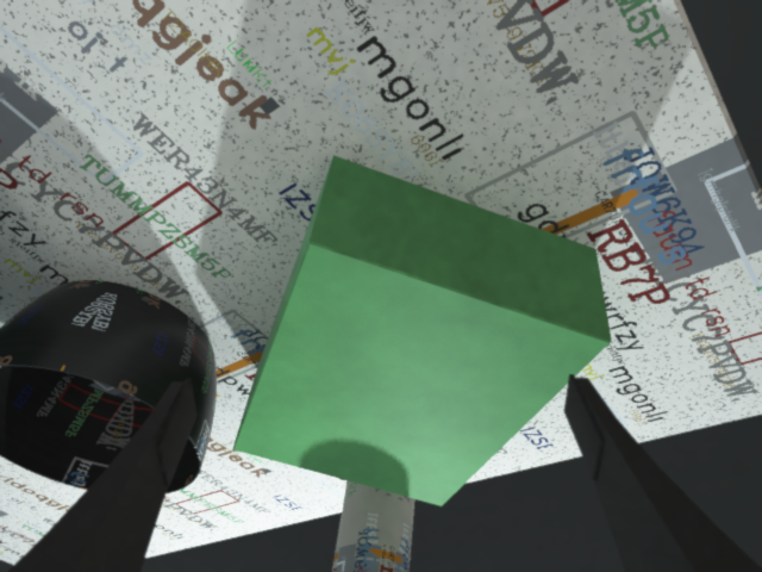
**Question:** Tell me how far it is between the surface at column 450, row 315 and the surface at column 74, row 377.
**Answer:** 12.0 in

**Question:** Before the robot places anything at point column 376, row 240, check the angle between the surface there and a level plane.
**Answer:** 90 degrees

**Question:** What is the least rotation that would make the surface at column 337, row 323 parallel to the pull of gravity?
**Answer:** 90 degrees

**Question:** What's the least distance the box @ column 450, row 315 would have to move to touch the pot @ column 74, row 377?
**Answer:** 0.6 in

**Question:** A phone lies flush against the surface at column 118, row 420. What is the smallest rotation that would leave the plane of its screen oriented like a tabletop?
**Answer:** 75 degrees

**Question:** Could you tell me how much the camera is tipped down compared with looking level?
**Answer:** 43 degrees

